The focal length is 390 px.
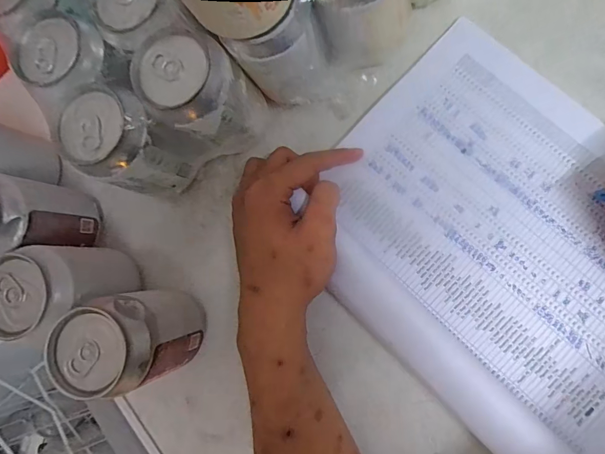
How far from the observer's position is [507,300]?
0.872ft

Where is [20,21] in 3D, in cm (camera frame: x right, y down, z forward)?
(-19.6, -14.4, 29.7)

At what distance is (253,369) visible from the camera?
26.8cm

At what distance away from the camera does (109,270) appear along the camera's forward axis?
1.070 feet

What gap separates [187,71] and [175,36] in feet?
0.078

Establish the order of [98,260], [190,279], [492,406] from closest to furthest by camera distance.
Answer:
[492,406], [98,260], [190,279]

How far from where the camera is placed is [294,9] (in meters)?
0.242

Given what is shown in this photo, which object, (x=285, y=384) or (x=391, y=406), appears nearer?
(x=285, y=384)

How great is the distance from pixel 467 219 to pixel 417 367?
112 mm

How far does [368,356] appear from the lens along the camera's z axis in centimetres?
30.3

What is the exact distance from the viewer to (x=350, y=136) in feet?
1.008

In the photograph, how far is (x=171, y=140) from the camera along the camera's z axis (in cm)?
29.5

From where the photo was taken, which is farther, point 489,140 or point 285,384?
point 489,140

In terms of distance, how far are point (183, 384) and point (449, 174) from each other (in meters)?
0.275

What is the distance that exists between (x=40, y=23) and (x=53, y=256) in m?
0.163

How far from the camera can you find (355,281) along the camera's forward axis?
281 millimetres

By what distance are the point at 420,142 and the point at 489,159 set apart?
5.3 centimetres

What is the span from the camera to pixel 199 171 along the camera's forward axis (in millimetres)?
347

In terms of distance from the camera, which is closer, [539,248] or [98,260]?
[539,248]

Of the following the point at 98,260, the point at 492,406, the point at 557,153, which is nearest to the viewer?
the point at 492,406

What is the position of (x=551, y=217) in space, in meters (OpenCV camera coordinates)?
(0.182, -0.007, 0.272)

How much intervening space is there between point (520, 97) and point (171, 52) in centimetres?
24.9

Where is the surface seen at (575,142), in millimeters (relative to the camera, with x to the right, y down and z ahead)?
(200, -62, 272)
